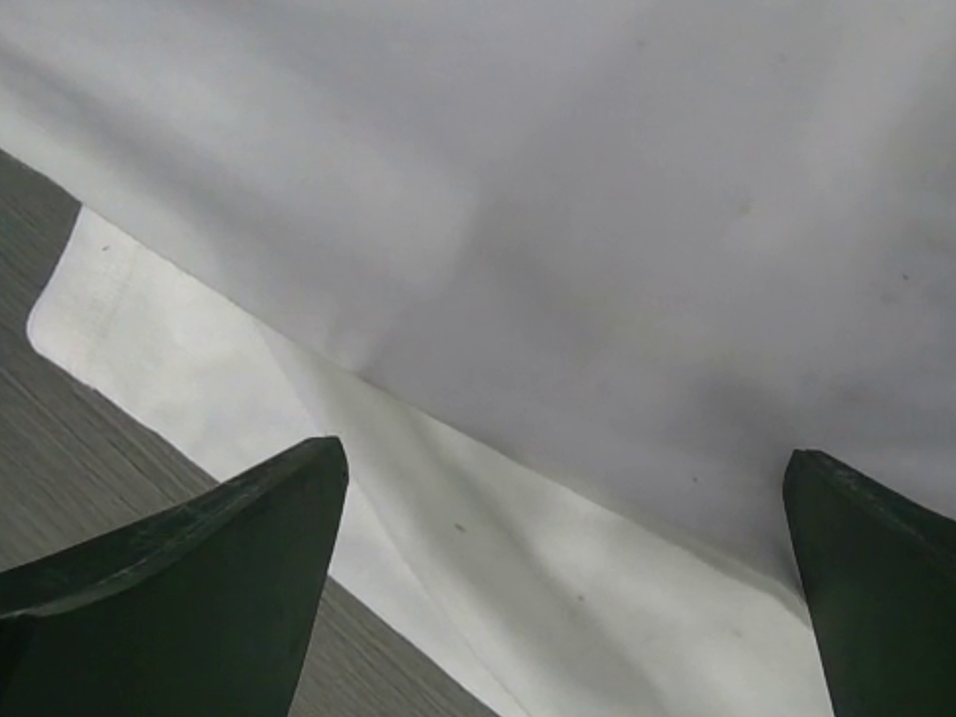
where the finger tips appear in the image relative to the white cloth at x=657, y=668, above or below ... above
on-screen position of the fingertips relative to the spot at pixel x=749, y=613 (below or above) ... above
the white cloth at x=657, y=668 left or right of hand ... right
